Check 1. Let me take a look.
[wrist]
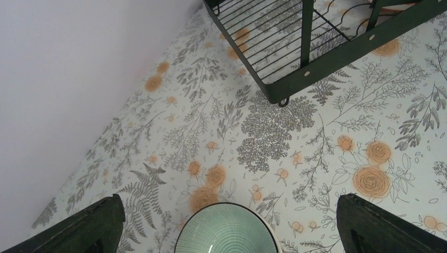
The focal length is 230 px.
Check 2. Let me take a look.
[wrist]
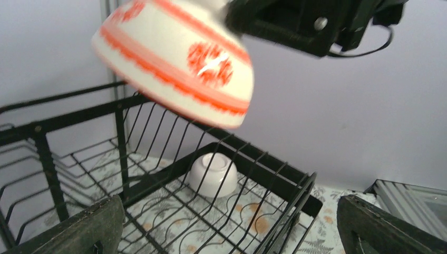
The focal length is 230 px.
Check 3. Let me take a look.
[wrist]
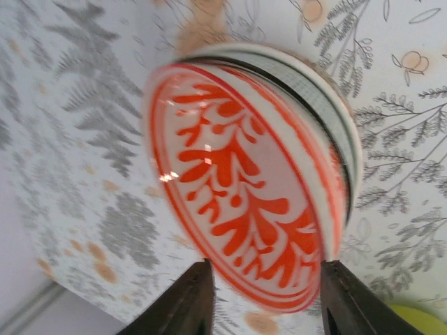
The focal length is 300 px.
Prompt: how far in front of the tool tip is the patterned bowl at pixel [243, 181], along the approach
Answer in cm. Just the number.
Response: 8.8

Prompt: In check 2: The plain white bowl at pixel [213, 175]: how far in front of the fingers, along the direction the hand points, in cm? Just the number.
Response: 31.1

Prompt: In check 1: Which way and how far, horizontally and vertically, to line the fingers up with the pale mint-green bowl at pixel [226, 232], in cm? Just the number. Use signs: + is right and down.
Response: [0.0, 15.6]

